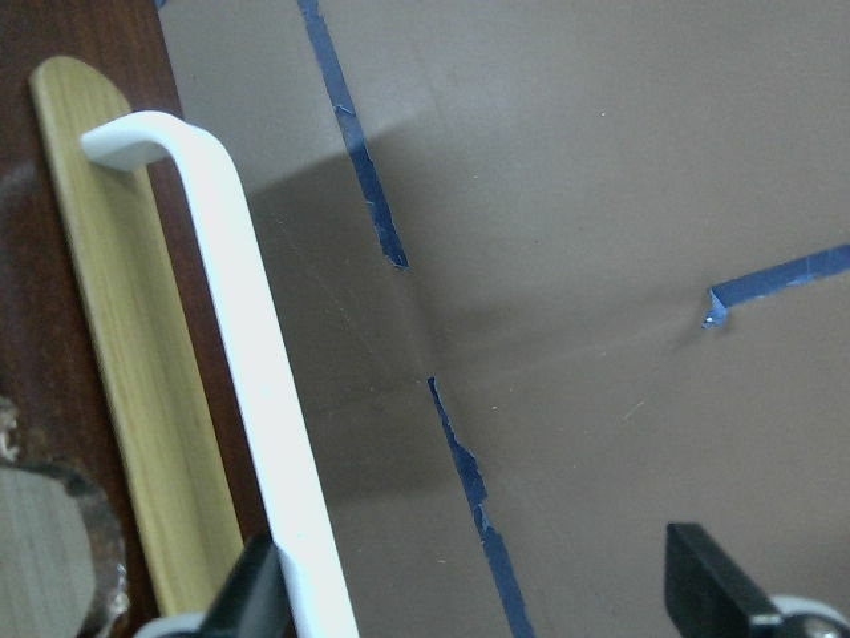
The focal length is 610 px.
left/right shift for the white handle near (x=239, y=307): left 5.4 cm
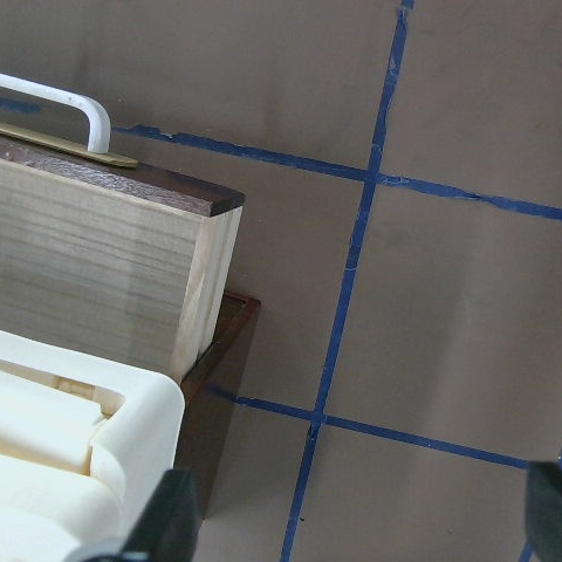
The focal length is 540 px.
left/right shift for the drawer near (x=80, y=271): left 18.1 cm
